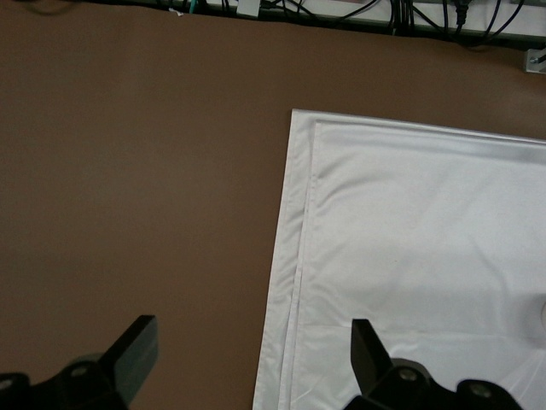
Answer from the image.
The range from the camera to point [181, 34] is 59 centimeters.
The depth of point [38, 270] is 57 centimeters.
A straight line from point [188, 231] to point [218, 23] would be 37 centimeters long.
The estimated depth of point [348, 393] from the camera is 57 centimeters.
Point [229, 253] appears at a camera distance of 58 centimeters.
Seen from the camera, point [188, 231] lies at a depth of 58 centimeters.
